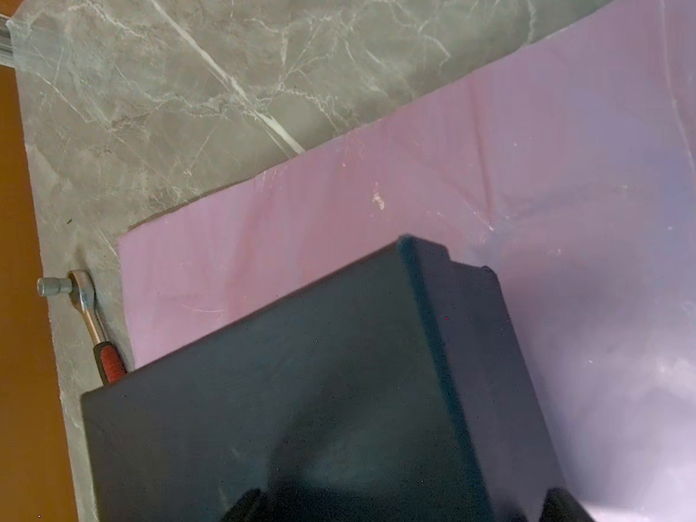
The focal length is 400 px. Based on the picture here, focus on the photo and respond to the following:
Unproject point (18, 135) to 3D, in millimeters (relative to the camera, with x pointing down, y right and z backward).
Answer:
(-143, -400, -565)

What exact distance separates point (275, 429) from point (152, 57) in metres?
0.338

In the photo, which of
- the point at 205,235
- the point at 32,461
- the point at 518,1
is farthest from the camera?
the point at 32,461

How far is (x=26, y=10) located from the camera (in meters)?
0.506

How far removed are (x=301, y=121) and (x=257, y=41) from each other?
6.3 cm

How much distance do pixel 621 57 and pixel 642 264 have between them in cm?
7.3

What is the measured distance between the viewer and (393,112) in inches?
8.09

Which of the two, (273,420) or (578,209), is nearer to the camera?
(273,420)

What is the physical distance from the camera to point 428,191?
194 mm

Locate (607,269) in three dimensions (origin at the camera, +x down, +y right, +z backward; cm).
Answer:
(0.3, 10.2, -14.4)

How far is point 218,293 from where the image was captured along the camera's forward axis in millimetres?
307

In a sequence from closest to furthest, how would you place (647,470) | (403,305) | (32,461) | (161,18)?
(403,305), (647,470), (161,18), (32,461)

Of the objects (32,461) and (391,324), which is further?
(32,461)

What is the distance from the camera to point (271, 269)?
26.9 centimetres

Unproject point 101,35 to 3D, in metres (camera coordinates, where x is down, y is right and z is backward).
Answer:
(-0.185, -0.213, -0.398)

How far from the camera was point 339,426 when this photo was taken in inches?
3.37

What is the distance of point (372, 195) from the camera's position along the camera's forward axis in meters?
0.215

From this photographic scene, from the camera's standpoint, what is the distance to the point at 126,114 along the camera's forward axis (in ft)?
1.244

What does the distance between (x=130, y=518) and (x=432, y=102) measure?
7.49 inches

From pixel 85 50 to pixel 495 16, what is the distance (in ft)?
1.319

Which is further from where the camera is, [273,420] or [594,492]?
[594,492]

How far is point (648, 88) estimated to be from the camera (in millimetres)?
134

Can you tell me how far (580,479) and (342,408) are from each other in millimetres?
131
